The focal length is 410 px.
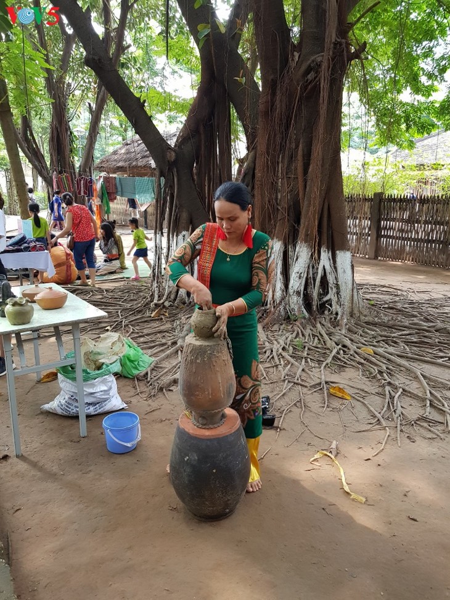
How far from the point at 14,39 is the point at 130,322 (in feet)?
19.2

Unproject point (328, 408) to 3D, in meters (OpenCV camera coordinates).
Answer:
(0.88, 0.92, 3.46)

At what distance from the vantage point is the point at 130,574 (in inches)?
73.0

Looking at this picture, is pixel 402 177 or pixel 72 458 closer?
pixel 72 458

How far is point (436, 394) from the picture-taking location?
11.6ft

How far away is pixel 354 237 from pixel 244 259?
10.3 metres

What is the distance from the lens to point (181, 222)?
578cm

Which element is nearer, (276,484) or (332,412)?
(276,484)

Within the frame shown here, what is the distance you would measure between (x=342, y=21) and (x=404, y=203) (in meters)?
6.87

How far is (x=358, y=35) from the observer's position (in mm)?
6703

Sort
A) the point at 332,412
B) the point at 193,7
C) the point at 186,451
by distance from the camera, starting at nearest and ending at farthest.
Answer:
1. the point at 186,451
2. the point at 332,412
3. the point at 193,7

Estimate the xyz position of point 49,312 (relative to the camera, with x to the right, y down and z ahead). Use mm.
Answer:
(-1298, 91, 3008)

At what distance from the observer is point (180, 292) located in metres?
6.02

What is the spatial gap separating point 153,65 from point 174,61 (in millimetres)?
4342

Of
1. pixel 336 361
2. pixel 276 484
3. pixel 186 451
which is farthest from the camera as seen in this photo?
pixel 336 361

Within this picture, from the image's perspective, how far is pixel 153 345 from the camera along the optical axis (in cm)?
474

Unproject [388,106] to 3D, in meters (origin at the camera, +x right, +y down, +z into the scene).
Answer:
(3.21, -3.79, 8.01)

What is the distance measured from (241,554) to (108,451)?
50.0 inches

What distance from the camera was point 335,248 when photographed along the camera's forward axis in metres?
4.96

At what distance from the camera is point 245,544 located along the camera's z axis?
2021 mm

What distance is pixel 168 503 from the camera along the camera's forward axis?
2.32 m

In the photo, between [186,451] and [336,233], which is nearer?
[186,451]

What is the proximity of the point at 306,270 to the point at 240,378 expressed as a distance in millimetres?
2835
